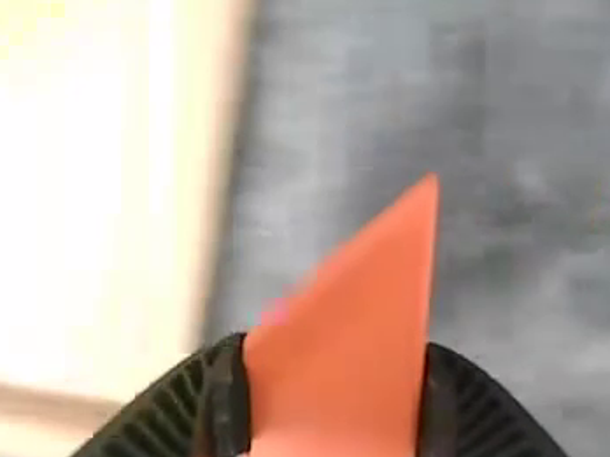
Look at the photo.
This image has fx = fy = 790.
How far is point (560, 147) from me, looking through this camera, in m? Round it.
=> The depth of point (560, 147) is 0.14 meters.
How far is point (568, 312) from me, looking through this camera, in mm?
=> Along the camera's viewing axis, point (568, 312) is 150 millimeters out.
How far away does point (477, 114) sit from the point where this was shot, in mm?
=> The depth of point (477, 114) is 139 millimeters.
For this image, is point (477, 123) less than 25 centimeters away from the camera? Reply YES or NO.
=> YES
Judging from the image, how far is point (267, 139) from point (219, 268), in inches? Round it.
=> Point (267, 139) and point (219, 268) are 1 inch apart.
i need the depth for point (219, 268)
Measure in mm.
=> The range from the camera to point (219, 268) is 152 millimeters.
